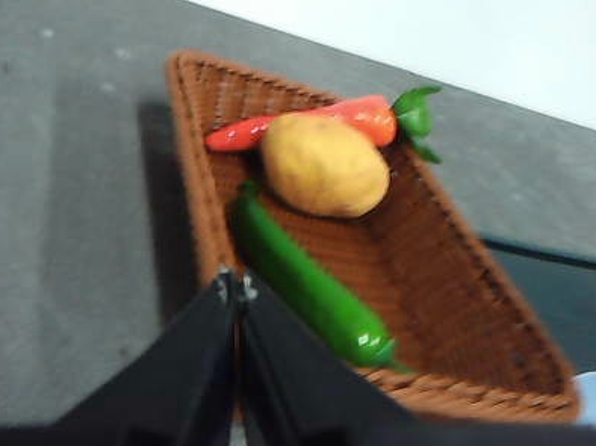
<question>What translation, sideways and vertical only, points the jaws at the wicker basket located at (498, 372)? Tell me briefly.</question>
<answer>Jog 6 in to the right and 7 in down.</answer>
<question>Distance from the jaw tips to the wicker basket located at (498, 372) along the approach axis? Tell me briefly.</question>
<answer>It's 8 in.</answer>
